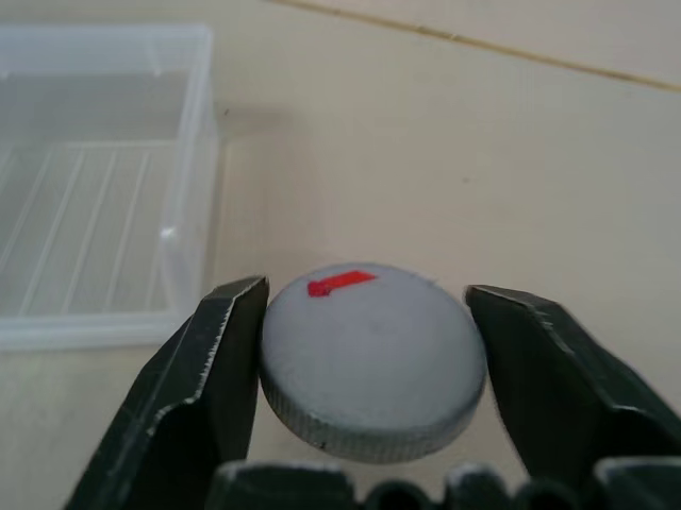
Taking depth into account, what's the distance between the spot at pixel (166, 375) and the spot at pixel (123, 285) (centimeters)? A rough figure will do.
Straight line: 12 centimeters.
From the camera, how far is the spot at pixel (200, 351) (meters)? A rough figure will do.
0.06 meters or so.
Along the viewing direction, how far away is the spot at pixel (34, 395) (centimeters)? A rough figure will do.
Its depth is about 14 centimeters.
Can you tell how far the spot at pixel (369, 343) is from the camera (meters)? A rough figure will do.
Depth: 0.08 meters.
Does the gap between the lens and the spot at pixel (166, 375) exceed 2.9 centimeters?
Yes
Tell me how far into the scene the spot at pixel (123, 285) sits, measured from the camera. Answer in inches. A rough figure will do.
6 inches from the camera.
